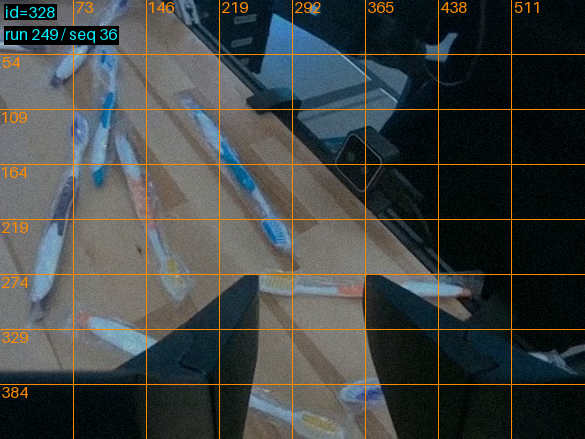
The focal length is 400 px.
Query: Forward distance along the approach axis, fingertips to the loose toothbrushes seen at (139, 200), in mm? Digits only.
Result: 209
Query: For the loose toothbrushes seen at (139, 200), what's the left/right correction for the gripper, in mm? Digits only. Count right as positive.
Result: -126
